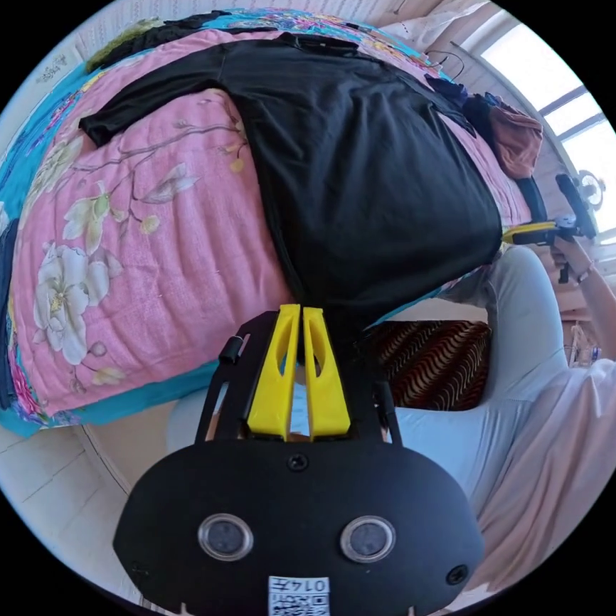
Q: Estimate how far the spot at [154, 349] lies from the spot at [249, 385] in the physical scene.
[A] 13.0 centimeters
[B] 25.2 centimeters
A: [A]
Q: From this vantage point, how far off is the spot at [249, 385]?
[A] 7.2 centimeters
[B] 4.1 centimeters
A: [A]
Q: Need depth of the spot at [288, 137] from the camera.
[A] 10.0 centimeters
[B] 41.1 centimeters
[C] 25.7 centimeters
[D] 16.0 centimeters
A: [D]
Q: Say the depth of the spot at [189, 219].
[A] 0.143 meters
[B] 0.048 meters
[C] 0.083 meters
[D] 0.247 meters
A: [A]
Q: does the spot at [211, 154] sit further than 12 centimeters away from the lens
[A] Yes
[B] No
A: [A]
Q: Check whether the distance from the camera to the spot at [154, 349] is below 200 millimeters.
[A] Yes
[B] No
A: [A]
